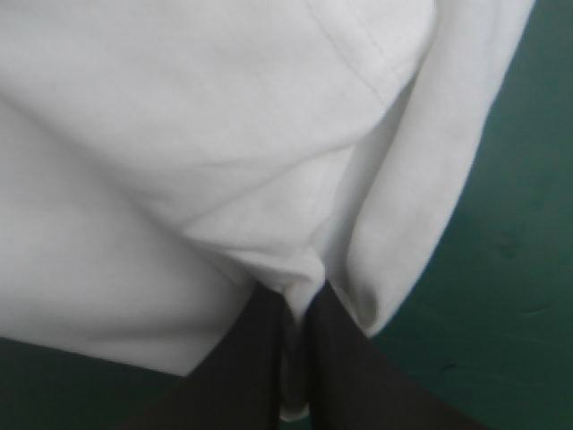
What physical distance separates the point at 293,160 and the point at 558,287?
83mm

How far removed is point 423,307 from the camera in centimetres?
12.6

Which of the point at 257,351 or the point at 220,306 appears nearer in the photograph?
the point at 257,351

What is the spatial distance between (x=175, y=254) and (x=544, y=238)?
99 mm

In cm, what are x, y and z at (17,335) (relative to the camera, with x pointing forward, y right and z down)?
(12.2, -7.3, 3.9)

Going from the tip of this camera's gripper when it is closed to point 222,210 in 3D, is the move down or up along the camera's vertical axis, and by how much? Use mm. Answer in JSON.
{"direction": "up", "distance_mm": 28}

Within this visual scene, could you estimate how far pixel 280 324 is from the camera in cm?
10.1

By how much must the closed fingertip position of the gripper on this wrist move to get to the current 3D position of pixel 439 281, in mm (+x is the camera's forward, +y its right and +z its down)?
(1, 41, -8)

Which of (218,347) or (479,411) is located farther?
(479,411)

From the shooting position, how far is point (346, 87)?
4.08 inches

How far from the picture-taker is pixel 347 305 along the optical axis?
121 mm

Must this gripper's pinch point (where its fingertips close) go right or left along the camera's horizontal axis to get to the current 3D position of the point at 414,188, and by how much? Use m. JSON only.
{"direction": "right", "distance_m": 0.030}

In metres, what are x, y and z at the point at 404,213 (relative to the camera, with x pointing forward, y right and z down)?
(0.111, 0.030, 0.005)

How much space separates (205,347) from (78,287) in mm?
38

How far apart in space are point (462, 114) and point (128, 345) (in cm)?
10.7

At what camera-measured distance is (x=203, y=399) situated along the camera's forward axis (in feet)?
0.219

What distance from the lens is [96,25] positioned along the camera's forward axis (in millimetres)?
99

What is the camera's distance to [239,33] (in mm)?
101

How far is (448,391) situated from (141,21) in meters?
0.132

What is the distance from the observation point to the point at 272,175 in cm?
10.8

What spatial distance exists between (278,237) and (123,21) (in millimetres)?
61

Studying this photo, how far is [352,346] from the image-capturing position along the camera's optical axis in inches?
3.32

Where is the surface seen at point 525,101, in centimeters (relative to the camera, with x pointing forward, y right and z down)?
(10.8, 5.8, -2.2)

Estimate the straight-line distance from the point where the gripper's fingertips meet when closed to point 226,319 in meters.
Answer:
0.018
